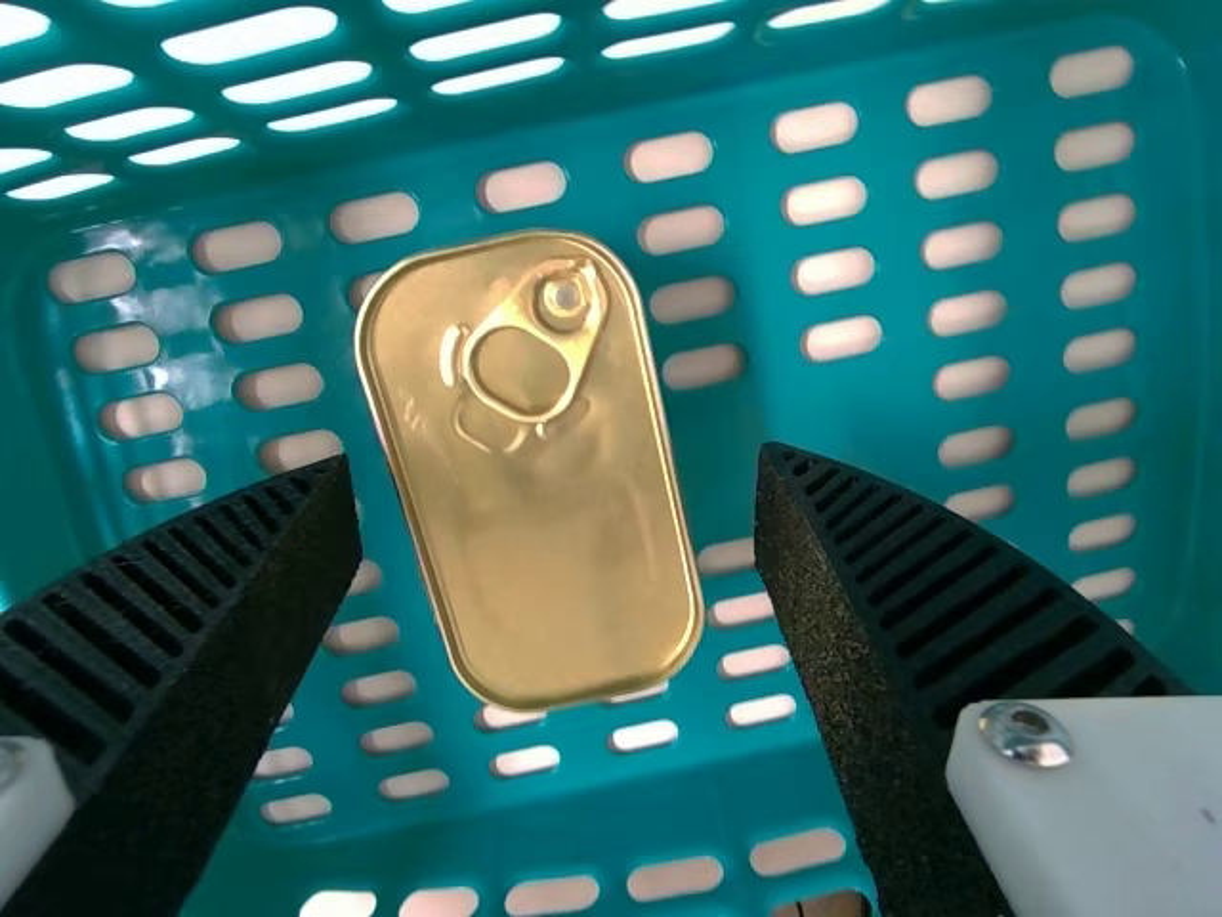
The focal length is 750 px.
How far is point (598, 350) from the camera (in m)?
0.15
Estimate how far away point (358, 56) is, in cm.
12.8
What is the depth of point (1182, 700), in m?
0.07
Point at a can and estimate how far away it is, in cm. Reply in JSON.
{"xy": [545, 554], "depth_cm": 15.9}
